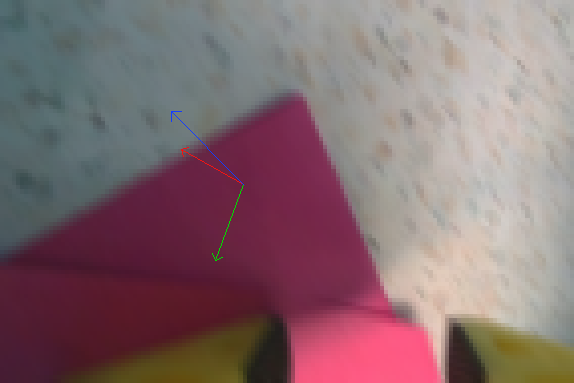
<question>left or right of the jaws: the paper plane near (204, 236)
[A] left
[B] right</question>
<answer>A</answer>
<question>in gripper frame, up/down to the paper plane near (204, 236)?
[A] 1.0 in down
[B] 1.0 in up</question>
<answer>B</answer>
